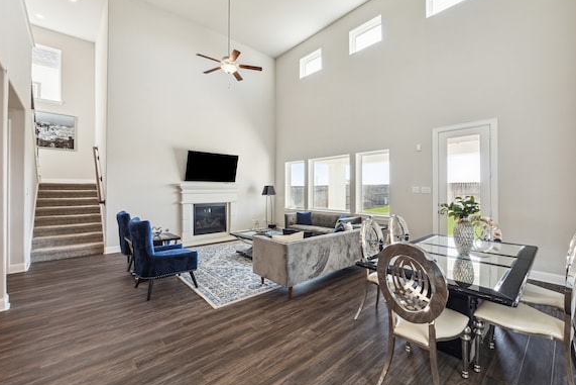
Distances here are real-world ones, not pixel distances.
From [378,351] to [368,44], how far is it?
6.07 metres

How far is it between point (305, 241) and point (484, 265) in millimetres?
1841

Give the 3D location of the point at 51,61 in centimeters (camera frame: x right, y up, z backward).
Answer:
(-655, 367, -755)

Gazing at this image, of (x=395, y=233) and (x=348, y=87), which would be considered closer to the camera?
(x=395, y=233)

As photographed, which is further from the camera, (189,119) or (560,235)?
(189,119)

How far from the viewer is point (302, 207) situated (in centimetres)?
770

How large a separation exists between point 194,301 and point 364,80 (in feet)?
17.9

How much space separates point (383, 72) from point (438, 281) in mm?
5183

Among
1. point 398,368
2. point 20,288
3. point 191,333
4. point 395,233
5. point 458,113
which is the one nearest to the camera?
point 398,368

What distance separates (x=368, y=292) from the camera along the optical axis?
337 cm

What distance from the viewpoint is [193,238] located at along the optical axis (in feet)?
21.3

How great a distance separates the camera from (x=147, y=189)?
19.7 feet

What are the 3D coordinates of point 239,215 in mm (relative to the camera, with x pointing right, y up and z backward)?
(-1344, -642, -7494)

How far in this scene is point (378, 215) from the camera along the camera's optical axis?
551cm

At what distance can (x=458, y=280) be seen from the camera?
5.74ft

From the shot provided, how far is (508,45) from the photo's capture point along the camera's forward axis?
3751 millimetres

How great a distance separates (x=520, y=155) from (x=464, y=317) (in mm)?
3271

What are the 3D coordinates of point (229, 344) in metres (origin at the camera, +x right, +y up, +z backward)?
(-0.50, -1.31, -2.35)

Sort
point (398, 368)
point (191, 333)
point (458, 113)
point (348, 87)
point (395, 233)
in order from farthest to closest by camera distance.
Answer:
point (348, 87) → point (458, 113) → point (395, 233) → point (191, 333) → point (398, 368)

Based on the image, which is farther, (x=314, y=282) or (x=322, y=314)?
(x=314, y=282)

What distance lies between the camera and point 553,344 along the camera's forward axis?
215 cm

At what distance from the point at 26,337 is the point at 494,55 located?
6.73 meters

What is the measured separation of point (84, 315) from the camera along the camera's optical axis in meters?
2.93
